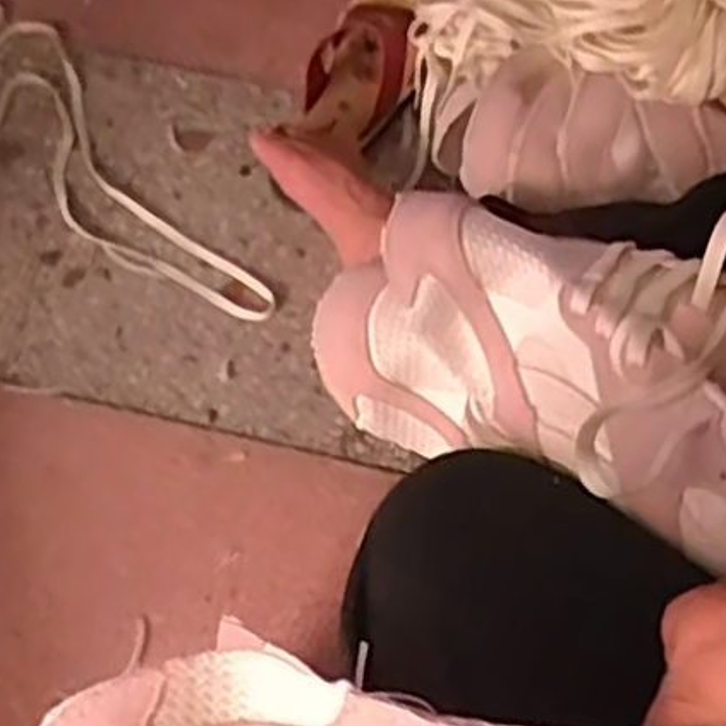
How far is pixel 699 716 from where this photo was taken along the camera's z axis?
0.767ft

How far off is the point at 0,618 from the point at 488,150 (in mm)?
491

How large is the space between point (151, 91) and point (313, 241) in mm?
214

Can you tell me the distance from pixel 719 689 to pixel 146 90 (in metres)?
0.880

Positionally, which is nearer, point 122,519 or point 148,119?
point 122,519

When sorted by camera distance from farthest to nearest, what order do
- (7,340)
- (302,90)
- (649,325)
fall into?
1. (302,90)
2. (7,340)
3. (649,325)

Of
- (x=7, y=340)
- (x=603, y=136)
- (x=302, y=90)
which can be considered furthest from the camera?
(x=302, y=90)

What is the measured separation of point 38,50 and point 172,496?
0.437 m

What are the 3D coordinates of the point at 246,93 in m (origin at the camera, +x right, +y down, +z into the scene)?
(-0.100, -0.230, 1.000)

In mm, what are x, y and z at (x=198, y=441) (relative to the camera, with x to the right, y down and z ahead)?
(-127, 61, 856)

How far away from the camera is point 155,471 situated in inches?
33.51

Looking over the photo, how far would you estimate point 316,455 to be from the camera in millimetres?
840

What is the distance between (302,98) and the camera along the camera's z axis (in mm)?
1007

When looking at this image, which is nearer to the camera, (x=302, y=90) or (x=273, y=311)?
(x=273, y=311)

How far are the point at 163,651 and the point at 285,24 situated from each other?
0.564 m

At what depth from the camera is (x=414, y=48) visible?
0.922 m

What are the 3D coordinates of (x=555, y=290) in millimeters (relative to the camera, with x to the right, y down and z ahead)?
(78, -28, 456)

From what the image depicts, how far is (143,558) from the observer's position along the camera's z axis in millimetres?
818

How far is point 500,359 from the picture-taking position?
0.471 meters

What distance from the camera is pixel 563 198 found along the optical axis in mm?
820

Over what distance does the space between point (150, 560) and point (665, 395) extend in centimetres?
50.0

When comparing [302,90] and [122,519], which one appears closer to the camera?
[122,519]

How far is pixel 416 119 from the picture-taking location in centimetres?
96.4
